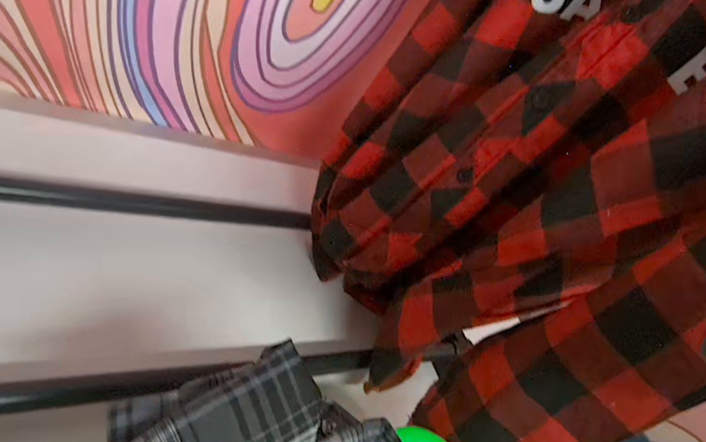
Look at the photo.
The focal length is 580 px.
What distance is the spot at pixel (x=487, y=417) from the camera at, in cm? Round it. 47 cm
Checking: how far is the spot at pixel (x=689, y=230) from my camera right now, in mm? 390 mm
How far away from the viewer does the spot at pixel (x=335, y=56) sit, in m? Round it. 0.68 m
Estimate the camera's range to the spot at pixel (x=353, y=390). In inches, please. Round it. 23 in
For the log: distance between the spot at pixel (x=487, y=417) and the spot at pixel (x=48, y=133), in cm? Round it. 45 cm
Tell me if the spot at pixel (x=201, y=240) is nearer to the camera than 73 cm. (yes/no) yes
